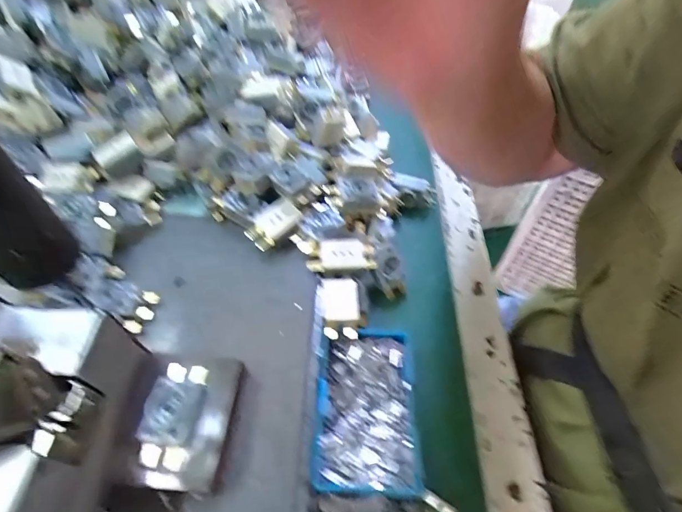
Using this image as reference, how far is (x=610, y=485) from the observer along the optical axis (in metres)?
0.261

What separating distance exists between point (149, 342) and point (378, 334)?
0.182 meters

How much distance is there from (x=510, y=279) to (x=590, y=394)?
923 millimetres

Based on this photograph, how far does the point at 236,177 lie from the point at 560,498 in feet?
1.209

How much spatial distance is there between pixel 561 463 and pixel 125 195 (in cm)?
43.7

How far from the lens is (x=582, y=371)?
307 mm

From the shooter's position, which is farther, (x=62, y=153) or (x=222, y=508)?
(x=62, y=153)

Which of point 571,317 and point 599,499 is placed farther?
point 571,317

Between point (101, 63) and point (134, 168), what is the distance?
174 millimetres

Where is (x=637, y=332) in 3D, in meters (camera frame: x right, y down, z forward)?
(0.194, 0.050, 0.250)

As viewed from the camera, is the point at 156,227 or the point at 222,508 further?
the point at 156,227

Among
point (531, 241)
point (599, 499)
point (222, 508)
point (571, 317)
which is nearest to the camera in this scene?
point (222, 508)

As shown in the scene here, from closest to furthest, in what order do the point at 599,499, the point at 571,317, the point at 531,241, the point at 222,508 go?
the point at 222,508, the point at 599,499, the point at 571,317, the point at 531,241

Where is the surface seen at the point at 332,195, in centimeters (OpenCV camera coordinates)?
(-0.9, -5.8, 36.5)

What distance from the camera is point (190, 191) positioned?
1.264ft

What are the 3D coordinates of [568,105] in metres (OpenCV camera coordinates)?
(0.161, -0.107, 0.269)

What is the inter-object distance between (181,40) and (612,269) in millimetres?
507

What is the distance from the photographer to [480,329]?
0.341m

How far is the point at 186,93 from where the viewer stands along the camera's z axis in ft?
1.314

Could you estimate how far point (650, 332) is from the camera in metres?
0.238

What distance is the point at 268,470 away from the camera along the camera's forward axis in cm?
25.3

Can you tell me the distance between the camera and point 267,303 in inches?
12.54

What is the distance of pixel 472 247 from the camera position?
0.396 meters
